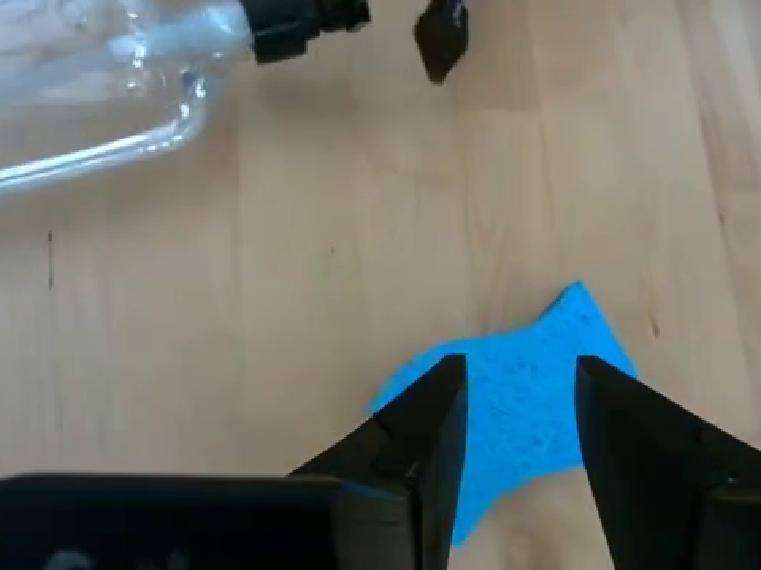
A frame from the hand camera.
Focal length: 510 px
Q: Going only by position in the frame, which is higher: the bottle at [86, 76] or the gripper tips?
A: the bottle at [86, 76]
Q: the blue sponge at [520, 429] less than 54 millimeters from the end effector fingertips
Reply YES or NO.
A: NO
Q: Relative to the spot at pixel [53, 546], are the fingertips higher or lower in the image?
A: higher
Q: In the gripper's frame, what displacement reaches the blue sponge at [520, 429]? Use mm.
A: right by 15 millimeters; down by 72 millimeters; forward by 85 millimeters
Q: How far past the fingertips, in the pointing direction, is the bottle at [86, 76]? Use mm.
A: ~111 millimeters
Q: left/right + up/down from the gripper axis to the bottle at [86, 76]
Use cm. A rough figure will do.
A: left by 15 centimeters; up by 7 centimeters
